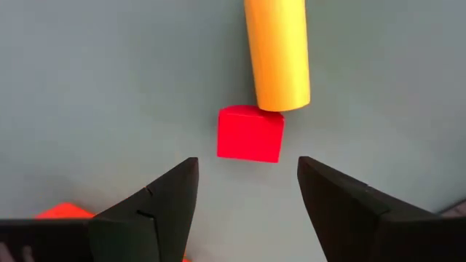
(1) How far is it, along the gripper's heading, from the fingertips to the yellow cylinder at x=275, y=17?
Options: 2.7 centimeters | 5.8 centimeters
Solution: 2.7 centimeters
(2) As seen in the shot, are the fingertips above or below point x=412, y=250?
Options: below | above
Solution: above
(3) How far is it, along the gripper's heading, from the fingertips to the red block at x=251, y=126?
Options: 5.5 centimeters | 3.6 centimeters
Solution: 3.6 centimeters
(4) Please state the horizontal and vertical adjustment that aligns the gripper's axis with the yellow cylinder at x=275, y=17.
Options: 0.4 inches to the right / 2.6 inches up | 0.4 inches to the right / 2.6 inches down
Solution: 0.4 inches to the right / 2.6 inches up
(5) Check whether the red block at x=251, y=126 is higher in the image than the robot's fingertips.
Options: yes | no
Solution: yes
